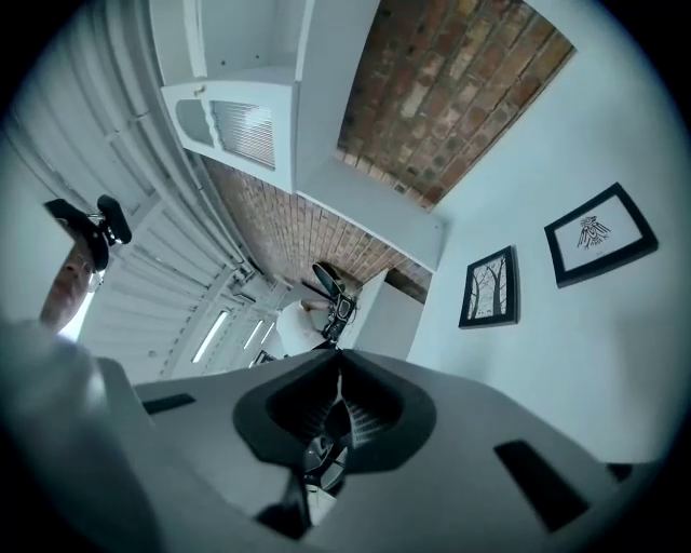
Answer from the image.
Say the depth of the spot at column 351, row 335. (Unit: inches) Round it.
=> 41 inches from the camera.
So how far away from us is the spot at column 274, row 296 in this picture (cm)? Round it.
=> It's roughly 328 centimeters from the lens.
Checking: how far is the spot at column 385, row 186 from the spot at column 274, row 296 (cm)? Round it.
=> Roughly 325 centimeters in a straight line.
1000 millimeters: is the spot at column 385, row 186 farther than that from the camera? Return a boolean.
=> False
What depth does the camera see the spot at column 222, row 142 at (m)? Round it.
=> 0.38 meters, roughly.
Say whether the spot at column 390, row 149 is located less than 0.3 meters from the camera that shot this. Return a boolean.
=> False
